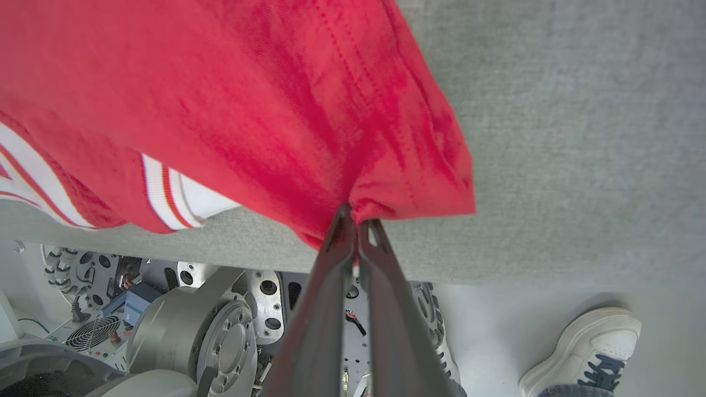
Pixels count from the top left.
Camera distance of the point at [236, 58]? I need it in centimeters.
9.4 centimeters
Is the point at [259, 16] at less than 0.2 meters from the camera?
yes
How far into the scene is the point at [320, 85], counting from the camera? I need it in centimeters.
9.7 centimeters
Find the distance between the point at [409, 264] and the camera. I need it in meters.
0.134 meters
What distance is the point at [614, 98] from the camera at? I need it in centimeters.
9.0 centimeters
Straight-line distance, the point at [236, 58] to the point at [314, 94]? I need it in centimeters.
2.9 centimeters
